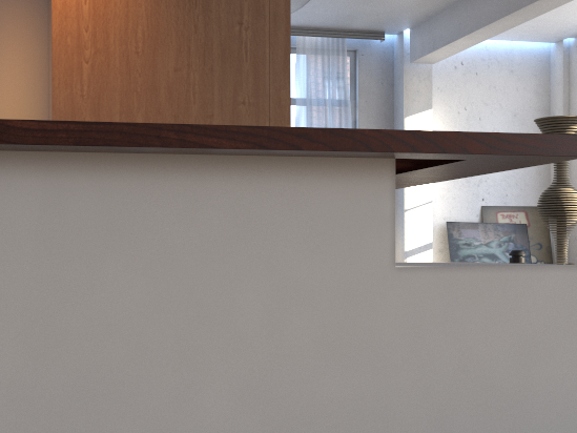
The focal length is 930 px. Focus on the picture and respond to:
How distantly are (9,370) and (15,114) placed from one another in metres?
2.81

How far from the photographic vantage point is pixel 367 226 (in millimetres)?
2150

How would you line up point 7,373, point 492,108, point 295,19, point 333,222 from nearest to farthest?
point 7,373 < point 333,222 < point 295,19 < point 492,108

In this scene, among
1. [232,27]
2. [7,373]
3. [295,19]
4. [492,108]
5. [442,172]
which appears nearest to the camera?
[7,373]

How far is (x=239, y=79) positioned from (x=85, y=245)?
93.8 inches

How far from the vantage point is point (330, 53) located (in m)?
14.0

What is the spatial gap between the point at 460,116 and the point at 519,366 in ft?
42.3

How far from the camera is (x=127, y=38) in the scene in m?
4.11

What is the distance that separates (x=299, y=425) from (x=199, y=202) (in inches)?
21.7

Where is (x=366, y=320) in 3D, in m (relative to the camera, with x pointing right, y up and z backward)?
(0.18, -0.24, -2.14)

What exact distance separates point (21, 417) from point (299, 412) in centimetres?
61

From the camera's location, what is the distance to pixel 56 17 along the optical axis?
4029 millimetres

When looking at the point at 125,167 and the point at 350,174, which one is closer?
the point at 125,167

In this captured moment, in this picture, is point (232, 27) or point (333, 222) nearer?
point (333, 222)

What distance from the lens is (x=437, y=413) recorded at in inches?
85.9

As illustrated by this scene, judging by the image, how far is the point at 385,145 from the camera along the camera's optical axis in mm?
2041

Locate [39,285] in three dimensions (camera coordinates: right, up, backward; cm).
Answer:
(-53, -15, -194)

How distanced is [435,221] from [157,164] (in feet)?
42.3

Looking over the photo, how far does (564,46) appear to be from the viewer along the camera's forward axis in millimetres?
14941

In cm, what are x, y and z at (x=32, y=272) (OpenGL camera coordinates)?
(-54, -12, -194)

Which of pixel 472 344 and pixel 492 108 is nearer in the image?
pixel 472 344

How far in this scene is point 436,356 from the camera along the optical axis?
7.17 feet

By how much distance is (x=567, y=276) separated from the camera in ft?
7.51
